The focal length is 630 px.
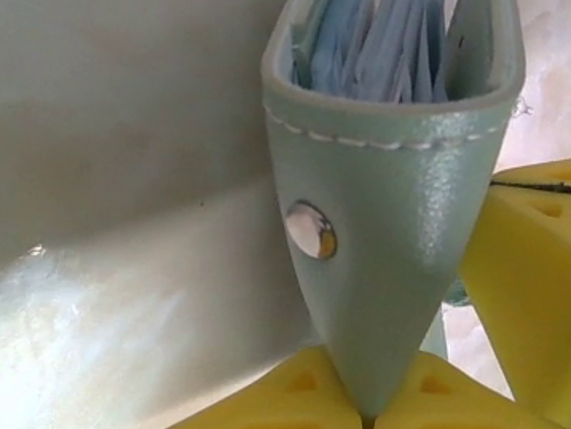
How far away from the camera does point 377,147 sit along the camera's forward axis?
61 millimetres

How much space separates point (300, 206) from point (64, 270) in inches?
2.07

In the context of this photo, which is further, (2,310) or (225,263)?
(225,263)

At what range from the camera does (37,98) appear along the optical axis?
9.3 cm

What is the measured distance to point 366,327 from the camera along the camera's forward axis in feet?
0.242

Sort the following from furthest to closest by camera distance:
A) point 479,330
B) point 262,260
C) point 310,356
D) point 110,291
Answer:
point 479,330 > point 262,260 > point 110,291 > point 310,356

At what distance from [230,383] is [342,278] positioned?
0.082m

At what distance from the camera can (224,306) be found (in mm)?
135

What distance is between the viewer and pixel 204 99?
0.112 meters

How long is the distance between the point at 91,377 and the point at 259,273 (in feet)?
0.126

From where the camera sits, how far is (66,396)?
117mm

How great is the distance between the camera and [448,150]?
0.061 meters

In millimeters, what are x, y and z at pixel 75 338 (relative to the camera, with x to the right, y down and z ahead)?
(-35, 21, 114)

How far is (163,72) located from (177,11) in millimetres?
10

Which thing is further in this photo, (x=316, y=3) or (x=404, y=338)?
(x=316, y=3)

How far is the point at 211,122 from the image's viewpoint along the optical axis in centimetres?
11.5

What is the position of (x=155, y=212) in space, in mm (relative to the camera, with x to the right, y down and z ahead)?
(-23, 0, 114)

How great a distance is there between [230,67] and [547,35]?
12.3 centimetres

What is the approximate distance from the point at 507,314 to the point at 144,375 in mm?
70

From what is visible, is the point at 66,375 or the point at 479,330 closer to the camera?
the point at 66,375

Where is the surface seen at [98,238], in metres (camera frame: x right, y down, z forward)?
(-0.031, 0.004, 0.109)

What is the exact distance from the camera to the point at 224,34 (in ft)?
0.358

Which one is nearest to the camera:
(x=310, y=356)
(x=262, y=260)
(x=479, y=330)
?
(x=310, y=356)
